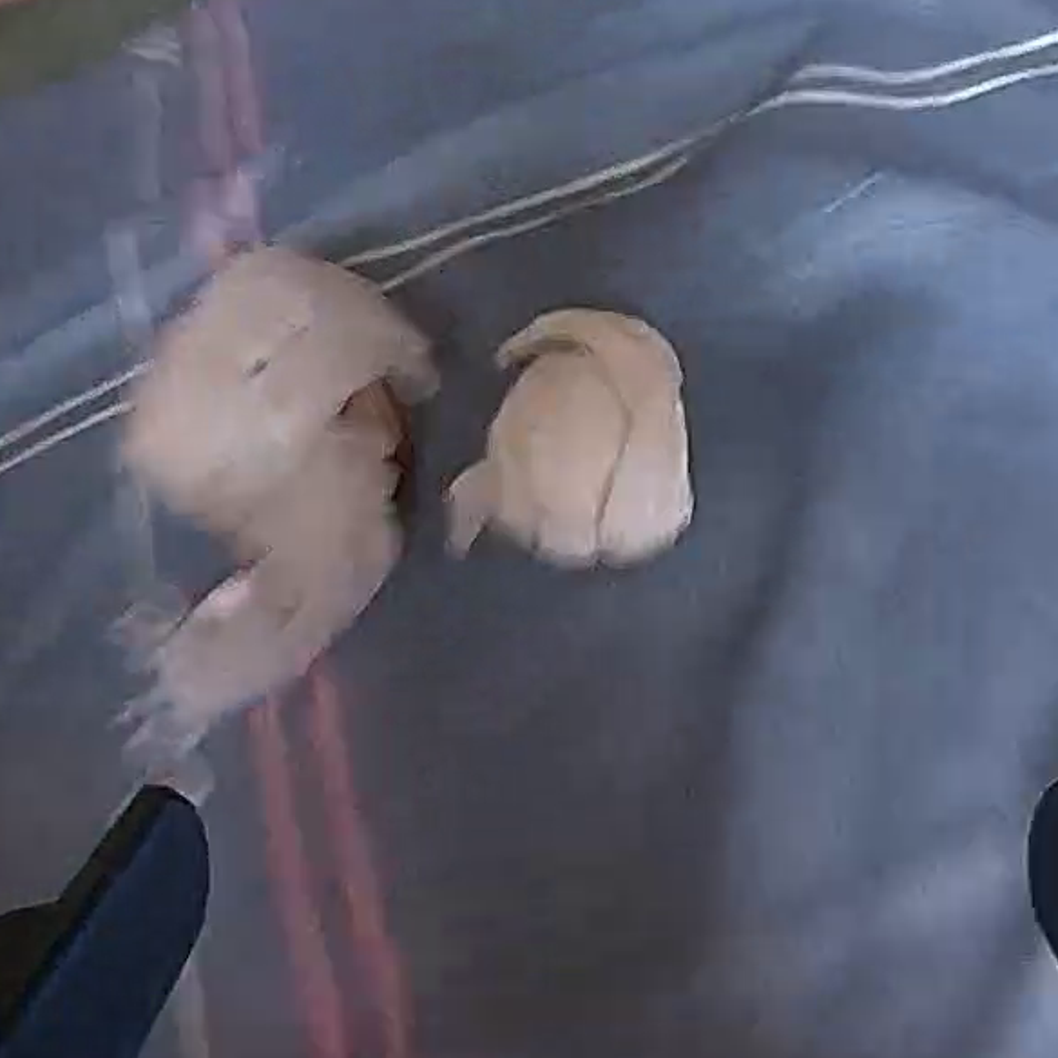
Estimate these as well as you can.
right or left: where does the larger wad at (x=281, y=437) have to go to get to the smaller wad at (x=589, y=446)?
right
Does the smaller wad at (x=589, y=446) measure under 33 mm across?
No
